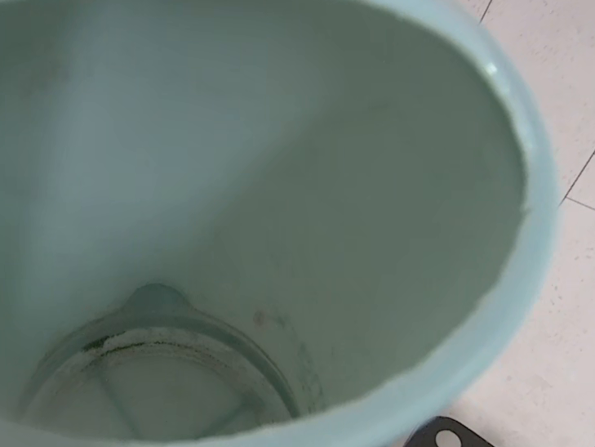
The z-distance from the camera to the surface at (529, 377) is 577 mm.
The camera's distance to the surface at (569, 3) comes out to 535 mm.
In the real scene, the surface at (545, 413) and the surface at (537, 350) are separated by 57 mm, point to point.
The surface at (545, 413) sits 574 mm from the camera.
